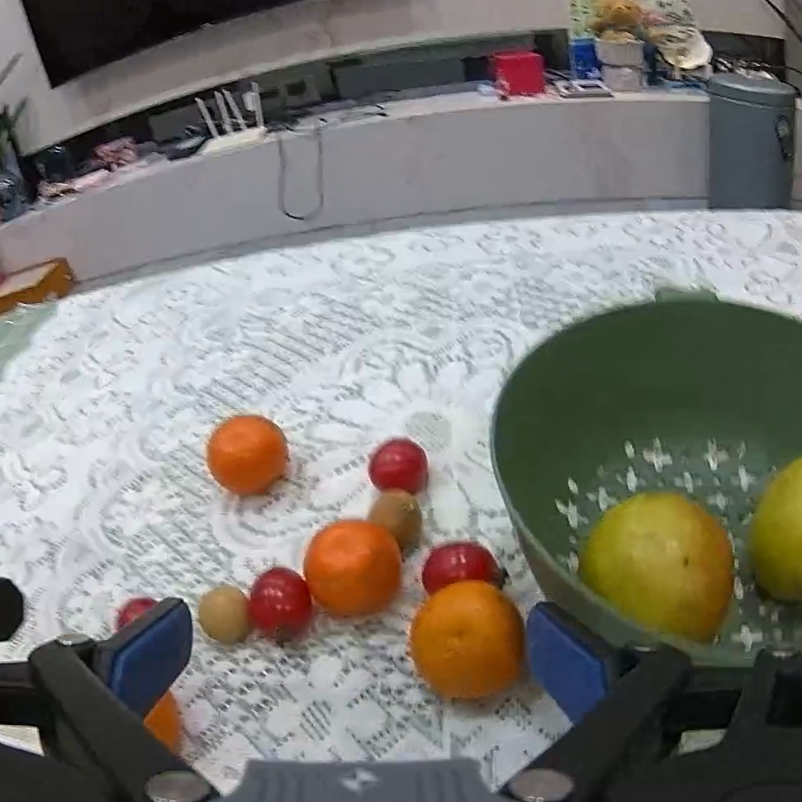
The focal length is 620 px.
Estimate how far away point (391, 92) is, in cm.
172.6
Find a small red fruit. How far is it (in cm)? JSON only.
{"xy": [400, 463], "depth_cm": 31.8}
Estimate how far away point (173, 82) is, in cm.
169.8
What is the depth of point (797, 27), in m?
1.188
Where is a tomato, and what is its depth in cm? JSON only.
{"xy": [280, 605], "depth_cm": 26.6}
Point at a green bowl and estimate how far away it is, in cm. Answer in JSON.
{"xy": [680, 393], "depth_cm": 28.8}
